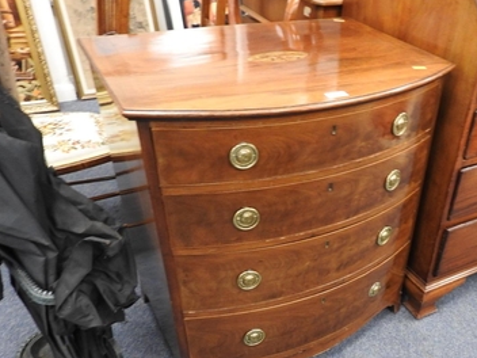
Depth-wise, of the wooden chair at pixel (87,129) and the bow front chest of drawers at pixel (271,182), the nearer is the bow front chest of drawers.
The vector from the wooden chair at pixel (87,129) to the polished wooden top at pixel (256,69) has a length of 0.88 metres.
From one end to the other, the drawer front at pixel (290,140) is roughly 0.59 metres.
Physically, the polished wooden top at pixel (256,69) is about 0.81 metres in length.
The vector from the bow front chest of drawers at pixel (271,182) to the drawer front at pixel (290,140) has a length of 0.10 metres.
